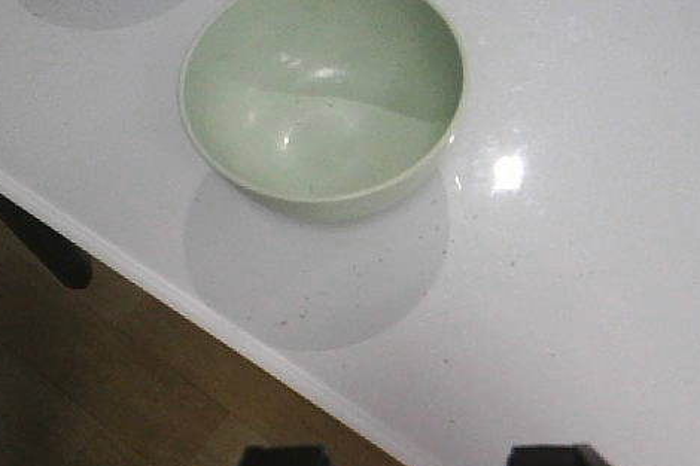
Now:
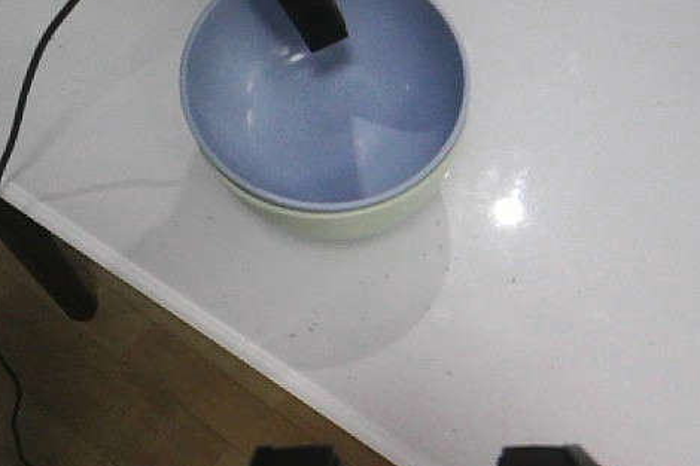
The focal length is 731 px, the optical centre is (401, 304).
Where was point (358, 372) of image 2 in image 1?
[352, 361]
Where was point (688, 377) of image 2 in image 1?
[693, 364]
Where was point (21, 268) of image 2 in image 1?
[13, 236]
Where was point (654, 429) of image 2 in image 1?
[657, 418]
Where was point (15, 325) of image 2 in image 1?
[9, 293]
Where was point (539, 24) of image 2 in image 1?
out of view
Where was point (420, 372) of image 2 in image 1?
[416, 361]
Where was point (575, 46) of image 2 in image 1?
[578, 12]
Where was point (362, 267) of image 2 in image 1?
[356, 250]
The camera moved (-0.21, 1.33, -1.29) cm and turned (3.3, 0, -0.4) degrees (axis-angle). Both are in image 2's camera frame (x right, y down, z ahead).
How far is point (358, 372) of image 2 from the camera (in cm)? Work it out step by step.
In image 1: (352, 361)
Lens distortion: small
With the camera's turn undone = (352, 361) rotated by (-3.3, 0, 0.4) degrees = (351, 403)
Parallax in y = 403 - 372 = 31 px
Pixels from centre = 403 - 304 = 99 px
Depth = (focal length * move down - pixels from centre * move ahead) / parallax = (731 * 1.33 - 99 * (-1.29)) / 31 = (972.23 - (-127.71)) / 31 = 1099.94 / 31 = 35.5 cm
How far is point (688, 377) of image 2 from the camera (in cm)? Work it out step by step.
In image 1: (693, 364)
Lens distortion: small
With the camera's turn undone = (693, 364) rotated by (-3.3, 0, 0.4) degrees = (694, 409)
Parallax in y = 409 - 377 = 32 px
Pixels from centre = 409 - 304 = 105 px
Depth = (focal length * move down - pixels from centre * move ahead) / parallax = (731 * 1.33 - 105 * (-1.29)) / 32 = (972.23 - (-135.45)) / 32 = 1107.68 / 32 = 34.6 cm
